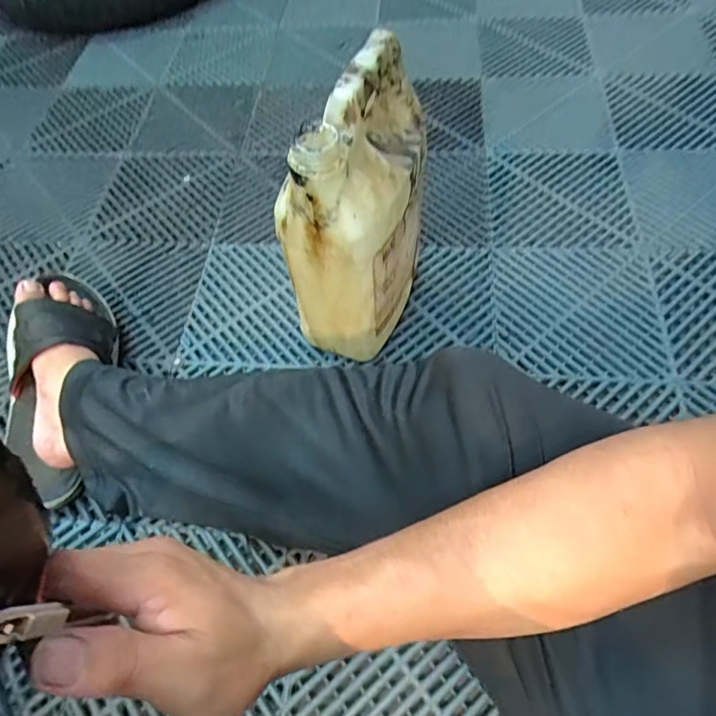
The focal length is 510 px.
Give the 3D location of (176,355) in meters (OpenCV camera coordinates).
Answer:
(-0.227, -0.003, 0.638)

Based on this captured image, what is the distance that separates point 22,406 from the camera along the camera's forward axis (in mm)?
549

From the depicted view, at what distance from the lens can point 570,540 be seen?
0.854ft

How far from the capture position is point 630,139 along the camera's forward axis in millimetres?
760

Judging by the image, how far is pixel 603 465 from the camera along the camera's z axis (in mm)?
273

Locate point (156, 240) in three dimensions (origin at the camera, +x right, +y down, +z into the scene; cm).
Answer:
(-29.3, -17.1, 74.0)

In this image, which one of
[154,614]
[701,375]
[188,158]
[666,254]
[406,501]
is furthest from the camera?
[188,158]

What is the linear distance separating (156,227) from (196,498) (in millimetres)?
441

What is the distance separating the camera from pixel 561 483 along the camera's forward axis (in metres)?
0.275

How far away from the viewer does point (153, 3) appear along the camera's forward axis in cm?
105.4

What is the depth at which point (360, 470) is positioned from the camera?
1.306ft

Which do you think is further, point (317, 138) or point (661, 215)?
point (661, 215)

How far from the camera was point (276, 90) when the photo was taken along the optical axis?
0.904m

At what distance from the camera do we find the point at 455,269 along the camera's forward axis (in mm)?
672

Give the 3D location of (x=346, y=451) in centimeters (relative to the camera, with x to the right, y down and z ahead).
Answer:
(-0.9, 7.5, 40.7)

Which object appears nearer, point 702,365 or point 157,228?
point 702,365

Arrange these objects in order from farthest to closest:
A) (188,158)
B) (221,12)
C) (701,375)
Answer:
(221,12) > (188,158) > (701,375)

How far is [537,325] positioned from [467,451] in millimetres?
319

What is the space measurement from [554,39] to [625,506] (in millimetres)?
897

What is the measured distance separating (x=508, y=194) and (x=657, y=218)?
0.197m

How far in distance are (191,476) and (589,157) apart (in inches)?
27.39

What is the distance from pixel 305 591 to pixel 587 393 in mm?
431

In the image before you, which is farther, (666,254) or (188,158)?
(188,158)
